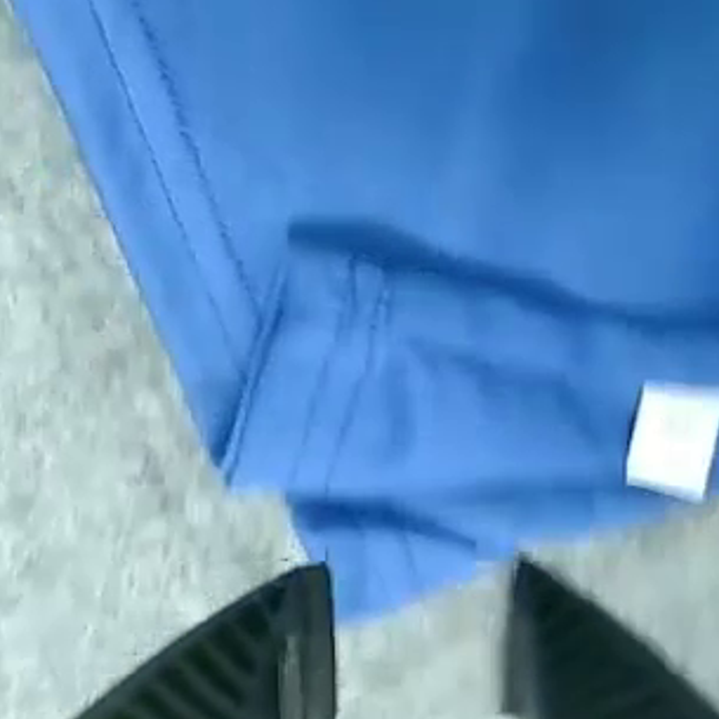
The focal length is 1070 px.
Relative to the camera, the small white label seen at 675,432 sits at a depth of 20 cm.
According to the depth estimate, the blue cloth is 17 cm from the camera.
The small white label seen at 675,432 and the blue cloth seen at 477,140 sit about 7 cm from each other.
